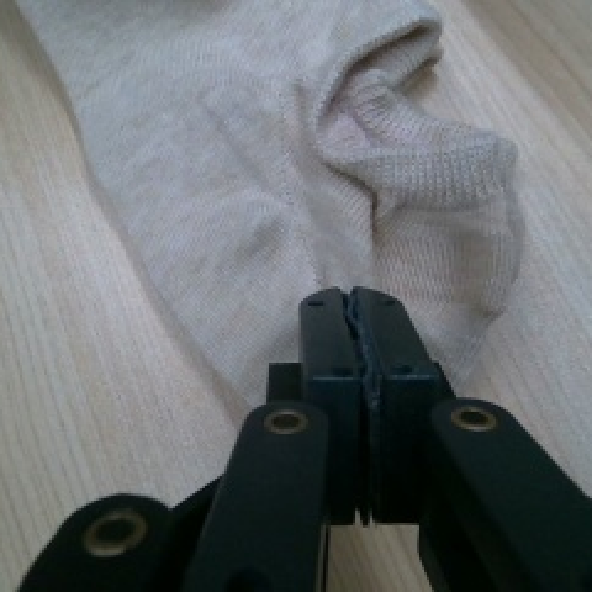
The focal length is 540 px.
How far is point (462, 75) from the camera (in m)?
0.131
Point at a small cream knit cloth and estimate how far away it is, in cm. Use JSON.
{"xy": [289, 186], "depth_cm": 11.2}
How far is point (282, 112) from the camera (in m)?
0.119
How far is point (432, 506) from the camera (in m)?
0.061
